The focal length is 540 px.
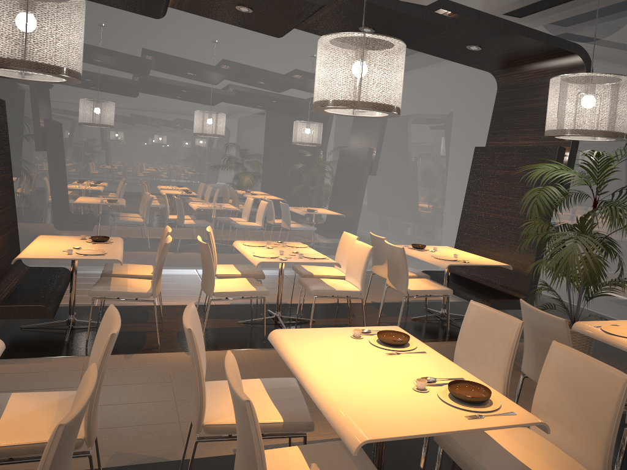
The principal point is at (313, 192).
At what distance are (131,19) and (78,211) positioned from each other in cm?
251

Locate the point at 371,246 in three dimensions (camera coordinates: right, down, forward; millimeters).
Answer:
(544, 513, 5093)

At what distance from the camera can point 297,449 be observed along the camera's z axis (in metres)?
2.15

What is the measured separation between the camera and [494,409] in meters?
2.04

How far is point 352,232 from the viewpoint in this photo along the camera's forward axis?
806 centimetres

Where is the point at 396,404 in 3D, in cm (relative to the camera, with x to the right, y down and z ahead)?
(31, 80, 204)

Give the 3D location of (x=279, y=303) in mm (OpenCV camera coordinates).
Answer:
(-336, 1098, 5358)

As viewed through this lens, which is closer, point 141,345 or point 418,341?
point 418,341

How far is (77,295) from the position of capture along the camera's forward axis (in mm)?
5805

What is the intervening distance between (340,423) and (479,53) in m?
5.10

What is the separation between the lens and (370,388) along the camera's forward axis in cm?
216

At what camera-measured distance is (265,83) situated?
7473mm

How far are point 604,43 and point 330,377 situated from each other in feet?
20.4

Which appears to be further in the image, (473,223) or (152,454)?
(473,223)

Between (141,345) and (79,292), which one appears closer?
(141,345)

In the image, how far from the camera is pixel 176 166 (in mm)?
7170

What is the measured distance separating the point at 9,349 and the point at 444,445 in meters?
3.45

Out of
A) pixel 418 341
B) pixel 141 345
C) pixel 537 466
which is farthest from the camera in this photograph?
pixel 141 345

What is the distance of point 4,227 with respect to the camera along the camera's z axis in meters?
4.66

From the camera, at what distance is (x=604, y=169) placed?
462cm

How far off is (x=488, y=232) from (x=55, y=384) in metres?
4.63

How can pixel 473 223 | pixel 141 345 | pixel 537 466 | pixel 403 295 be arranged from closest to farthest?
pixel 537 466
pixel 141 345
pixel 473 223
pixel 403 295

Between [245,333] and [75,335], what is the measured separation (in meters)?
1.45
